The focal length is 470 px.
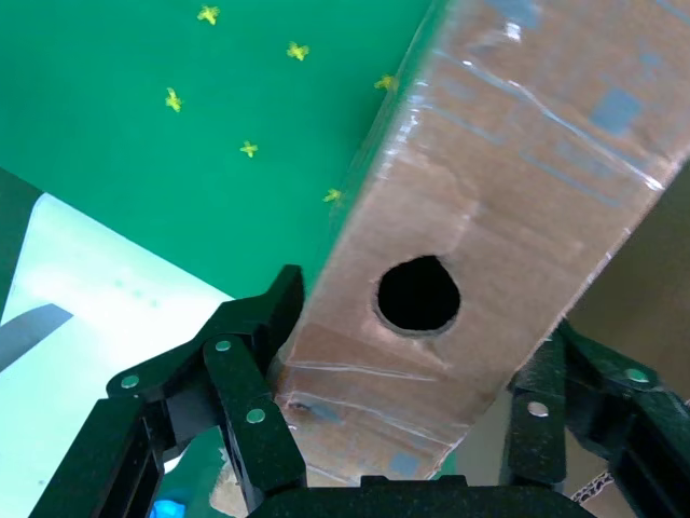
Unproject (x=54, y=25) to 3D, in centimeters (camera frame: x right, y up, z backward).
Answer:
(-18.7, 15.0, -30.7)

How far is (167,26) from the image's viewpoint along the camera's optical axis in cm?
29.5

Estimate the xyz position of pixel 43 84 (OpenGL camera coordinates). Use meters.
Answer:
(-0.206, 0.119, -0.326)

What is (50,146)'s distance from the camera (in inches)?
13.70

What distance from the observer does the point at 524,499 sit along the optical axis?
7.2cm

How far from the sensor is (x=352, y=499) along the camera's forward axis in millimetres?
72

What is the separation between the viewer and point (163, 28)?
0.30 m

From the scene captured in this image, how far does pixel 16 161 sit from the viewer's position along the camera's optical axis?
35.8cm

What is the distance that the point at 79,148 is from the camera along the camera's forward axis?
1.130ft

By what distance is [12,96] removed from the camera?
0.33 metres

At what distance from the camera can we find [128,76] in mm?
314
